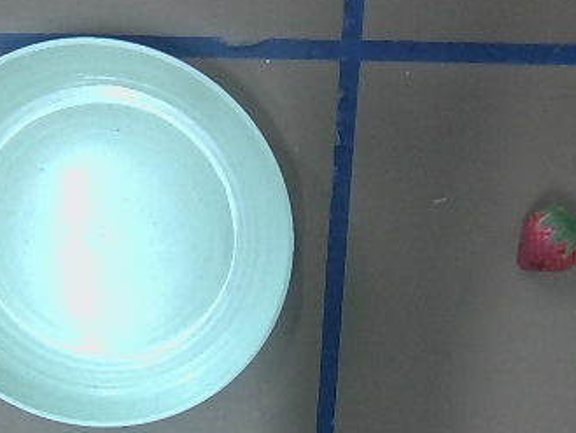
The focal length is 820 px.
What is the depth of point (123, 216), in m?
0.422
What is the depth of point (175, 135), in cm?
40.8
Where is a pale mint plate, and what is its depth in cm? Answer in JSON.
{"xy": [95, 216], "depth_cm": 42.2}
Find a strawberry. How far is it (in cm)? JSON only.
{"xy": [555, 239], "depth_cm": 39.5}
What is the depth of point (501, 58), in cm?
39.8
